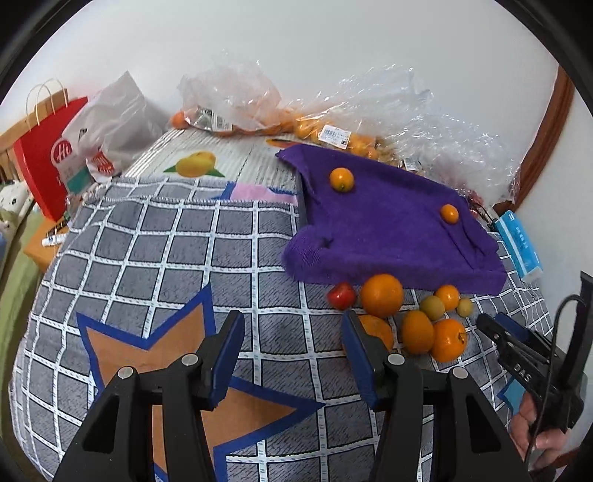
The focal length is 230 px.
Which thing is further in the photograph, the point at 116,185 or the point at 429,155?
the point at 429,155

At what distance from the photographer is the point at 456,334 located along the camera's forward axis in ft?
0.529

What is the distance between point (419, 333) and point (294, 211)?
0.609 ft

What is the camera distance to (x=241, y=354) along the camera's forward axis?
151 millimetres

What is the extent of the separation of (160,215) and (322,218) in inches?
7.12

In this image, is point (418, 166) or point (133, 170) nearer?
point (133, 170)

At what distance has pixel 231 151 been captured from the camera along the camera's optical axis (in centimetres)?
32.3

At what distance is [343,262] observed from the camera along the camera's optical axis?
18.7cm

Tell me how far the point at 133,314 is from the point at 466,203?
58.0cm

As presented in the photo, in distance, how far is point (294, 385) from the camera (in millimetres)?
144

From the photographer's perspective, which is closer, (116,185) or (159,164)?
(116,185)

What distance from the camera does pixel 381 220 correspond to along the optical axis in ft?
0.924

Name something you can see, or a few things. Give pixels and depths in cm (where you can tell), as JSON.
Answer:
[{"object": "purple towel-covered tray", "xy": [389, 226], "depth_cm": 28.0}, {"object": "blue tissue pack", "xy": [519, 244]}, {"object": "red paper bag", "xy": [48, 148]}, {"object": "red tomato", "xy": [341, 295], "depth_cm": 18.5}, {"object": "white bag", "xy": [111, 122]}]

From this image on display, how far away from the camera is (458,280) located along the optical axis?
0.220 metres

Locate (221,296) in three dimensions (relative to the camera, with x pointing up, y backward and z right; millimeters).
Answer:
(-32, -180, -59)

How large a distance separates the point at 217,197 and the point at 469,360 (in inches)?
13.65

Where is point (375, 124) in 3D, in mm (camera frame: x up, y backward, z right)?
(270, -381, 167)

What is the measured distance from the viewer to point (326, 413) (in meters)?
0.133
